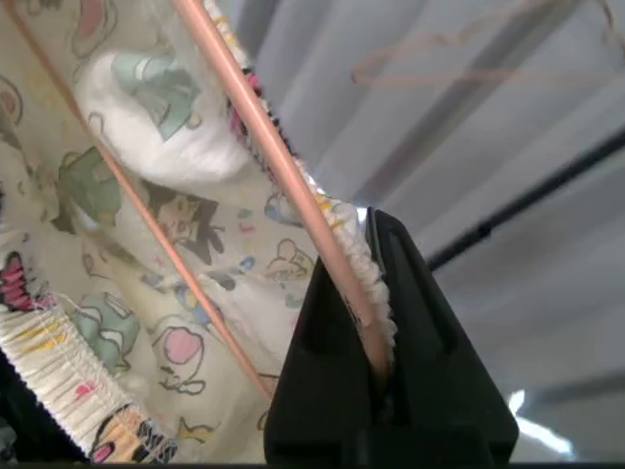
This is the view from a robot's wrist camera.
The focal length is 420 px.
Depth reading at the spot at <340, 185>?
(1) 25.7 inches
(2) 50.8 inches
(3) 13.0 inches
2
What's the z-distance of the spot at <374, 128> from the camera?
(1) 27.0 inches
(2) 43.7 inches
2
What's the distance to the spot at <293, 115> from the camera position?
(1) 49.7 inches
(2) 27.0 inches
1
